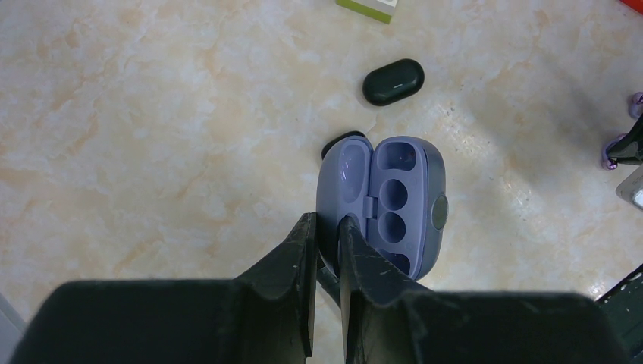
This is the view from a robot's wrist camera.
(1) What distance is there between the pale purple charging case at (402, 205) and the surface at (421, 197)?
Solution: My estimate is 1.0 centimeters.
(2) Let me know the depth of the pale purple charging case at (402, 205).
Solution: The camera is 13.5 centimeters from the pale purple charging case at (402, 205).
(3) Measure the straight-line distance from the surface at (525, 109) to the surface at (302, 212).
Solution: I'd say 27.2 centimeters.
(4) How much distance separates the camera from the surface at (129, 259)?
Solution: I'd estimate 37.7 centimeters.
(5) The surface at (371, 284) is it farther from camera than the surface at (23, 66)? (yes/no)
Solution: No.
(6) I want to know how far the surface at (34, 238) is from the surface at (23, 66).
Solution: approx 20.2 centimeters
(7) Tell which is farther away: the surface at (525, 109) or the surface at (421, 197).
Solution: The surface at (525, 109), it's more distant.
